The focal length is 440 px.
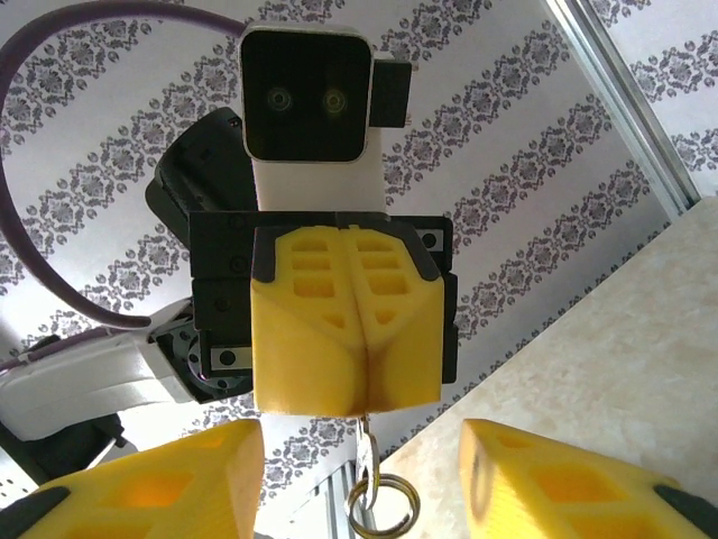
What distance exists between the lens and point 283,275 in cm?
11.4

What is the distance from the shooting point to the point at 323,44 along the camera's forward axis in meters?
0.140

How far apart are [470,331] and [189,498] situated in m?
0.737

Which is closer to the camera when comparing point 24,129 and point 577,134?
point 24,129

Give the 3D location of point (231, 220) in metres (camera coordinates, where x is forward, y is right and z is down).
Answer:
(0.157, -0.046, -0.019)

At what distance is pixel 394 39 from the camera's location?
0.660 meters

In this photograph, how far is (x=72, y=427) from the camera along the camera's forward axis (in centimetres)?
37.6

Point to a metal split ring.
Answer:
(379, 502)

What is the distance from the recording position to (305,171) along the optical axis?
6.39 inches

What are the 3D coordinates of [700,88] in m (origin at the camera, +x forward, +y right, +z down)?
(0.597, 0.466, -0.254)

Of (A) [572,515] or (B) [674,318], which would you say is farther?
(B) [674,318]

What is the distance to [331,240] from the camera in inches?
5.25

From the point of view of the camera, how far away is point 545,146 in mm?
719

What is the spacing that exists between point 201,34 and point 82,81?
0.588ft

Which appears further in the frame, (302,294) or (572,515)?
(302,294)

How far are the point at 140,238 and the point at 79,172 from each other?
0.125 m

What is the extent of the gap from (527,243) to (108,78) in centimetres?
69.1

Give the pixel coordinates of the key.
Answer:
(365, 447)

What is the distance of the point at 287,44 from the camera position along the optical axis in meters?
0.138
